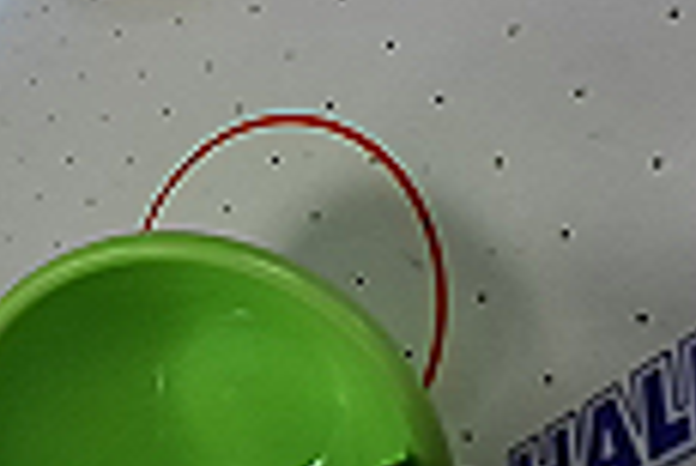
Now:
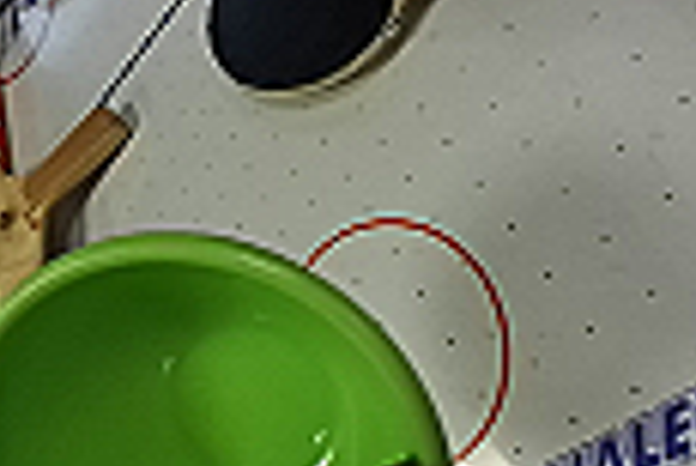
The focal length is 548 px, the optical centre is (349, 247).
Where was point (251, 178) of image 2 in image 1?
[87, 92]
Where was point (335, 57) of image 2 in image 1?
out of view
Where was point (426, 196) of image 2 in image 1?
[314, 76]
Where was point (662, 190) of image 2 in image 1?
[664, 9]
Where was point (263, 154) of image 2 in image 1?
[101, 56]
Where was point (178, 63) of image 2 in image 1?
out of view
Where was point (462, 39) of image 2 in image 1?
out of view
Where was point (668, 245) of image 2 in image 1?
[680, 89]
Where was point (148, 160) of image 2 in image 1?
out of view
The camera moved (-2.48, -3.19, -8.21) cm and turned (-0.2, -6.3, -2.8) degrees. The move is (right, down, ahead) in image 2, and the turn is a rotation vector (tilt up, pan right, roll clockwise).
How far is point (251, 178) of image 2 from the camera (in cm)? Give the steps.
In image 1: (87, 92)
Lens distortion: small
With the camera's turn undone = (87, 92) rotated by (0.2, 6.3, 2.8) degrees = (165, 86)
Parallax in y = 86 - 178 = -92 px
Pixels from centre = 86 - 247 = -161 px
Depth = (focal length * move down - pixels from centre * move ahead) / parallax = (548 * (-3.19) - (-161) * (-8.21)) / (-92) = (-1748.12 - 1321.81) / (-92) = -3069.93 / (-92) = 33.4 cm
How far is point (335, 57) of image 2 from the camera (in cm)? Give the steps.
In image 1: out of view, so can't triangulate
Depth by eye: about 28.1 cm
